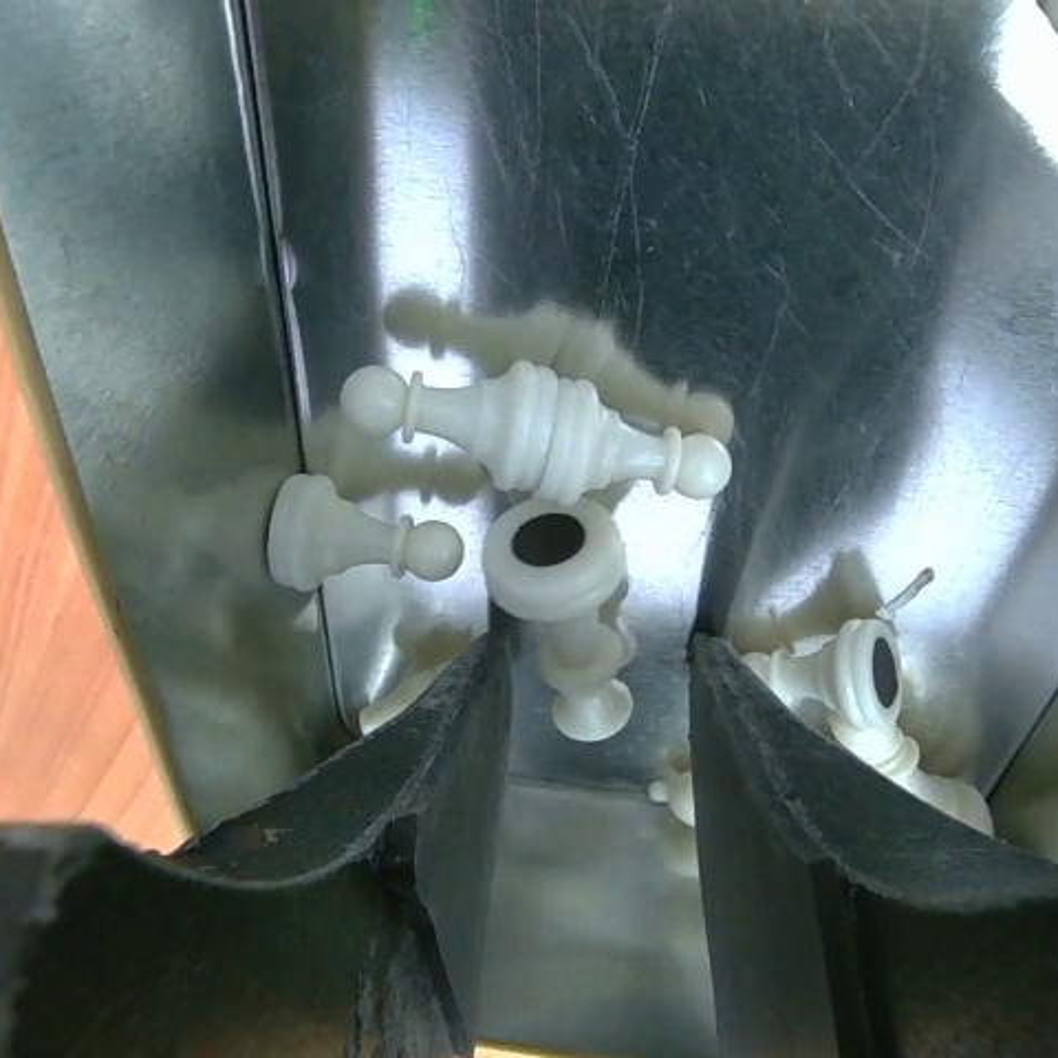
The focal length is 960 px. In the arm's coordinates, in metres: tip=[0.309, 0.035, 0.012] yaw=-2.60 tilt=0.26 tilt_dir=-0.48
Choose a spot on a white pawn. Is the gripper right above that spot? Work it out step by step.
White pawn: pixel (329, 538)
Spot straight below the gripper: (601, 649)
Error right in the image ≈ -0.035 m
Error up in the image ≈ 0.028 m
Image right, in the arm's axes = (cos(yaw), sin(yaw)) = (cos(-2.60), sin(-2.60)) = (-0.857, -0.516)
Image up, in the arm's axes = (-sin(yaw), cos(yaw)) = (0.516, -0.857)
Move = error right * image right + error up * image up = -0.035 * (-0.857, -0.516) + 0.028 * (0.516, -0.857) = (0.044, -0.006) m
Goal = tip + move = (0.309, 0.035) + (0.044, -0.006) = (0.353, 0.029) m
Distance to move = sqrt(0.044^2 + (-0.006)^2) = 0.044 m
Lined up (within 0.02 m)? 0.044 >= 0.02, so no
